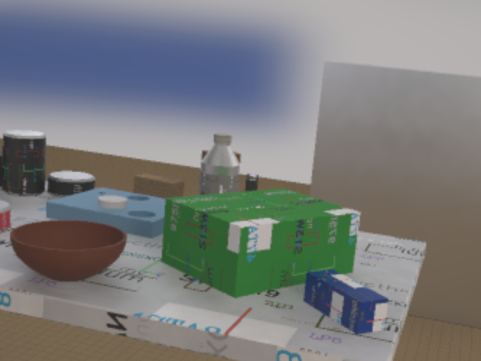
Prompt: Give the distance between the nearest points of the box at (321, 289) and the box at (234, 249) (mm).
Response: Around 49mm.

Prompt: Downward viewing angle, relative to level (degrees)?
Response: Around 11 degrees.

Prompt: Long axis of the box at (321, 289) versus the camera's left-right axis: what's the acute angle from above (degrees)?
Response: Around 61 degrees.

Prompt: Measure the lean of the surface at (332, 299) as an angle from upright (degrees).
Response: Around 0 degrees.

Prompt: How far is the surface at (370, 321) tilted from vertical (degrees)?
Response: Around 0 degrees.

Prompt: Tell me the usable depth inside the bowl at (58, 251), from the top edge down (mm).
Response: Around 50mm.

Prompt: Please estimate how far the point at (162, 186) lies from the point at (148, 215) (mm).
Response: Around 161mm.

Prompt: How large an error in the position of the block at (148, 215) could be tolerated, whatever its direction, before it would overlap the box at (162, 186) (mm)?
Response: Around 45mm.

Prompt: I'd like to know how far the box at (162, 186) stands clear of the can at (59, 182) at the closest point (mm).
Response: Around 74mm.

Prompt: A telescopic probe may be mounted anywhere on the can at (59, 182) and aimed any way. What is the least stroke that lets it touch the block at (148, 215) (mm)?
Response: Around 36mm.

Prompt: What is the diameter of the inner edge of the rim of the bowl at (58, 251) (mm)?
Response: Around 132mm.

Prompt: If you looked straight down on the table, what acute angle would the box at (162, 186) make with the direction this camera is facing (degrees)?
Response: Around 62 degrees.

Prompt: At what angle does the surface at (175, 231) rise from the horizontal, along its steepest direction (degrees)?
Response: Around 90 degrees.

